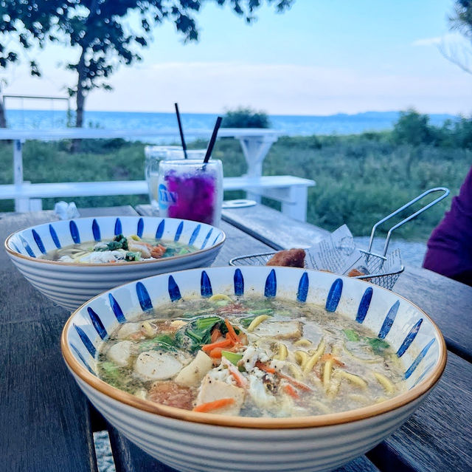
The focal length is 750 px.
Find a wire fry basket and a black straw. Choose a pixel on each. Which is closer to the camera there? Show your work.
Wire fry basket: pixel (371, 261), depth ≈ 84.2 cm
Black straw: pixel (181, 131), depth ≈ 101.9 cm
Comparison: 84.2 < 101.9
Closer to the camera: wire fry basket
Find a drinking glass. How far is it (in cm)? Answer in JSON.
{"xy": [191, 190], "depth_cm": 97.2}
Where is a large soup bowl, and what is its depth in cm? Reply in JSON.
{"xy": [107, 274], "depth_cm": 68.7}
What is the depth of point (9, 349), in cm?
69.1
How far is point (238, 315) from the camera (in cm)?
65.7
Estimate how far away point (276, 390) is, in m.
0.561
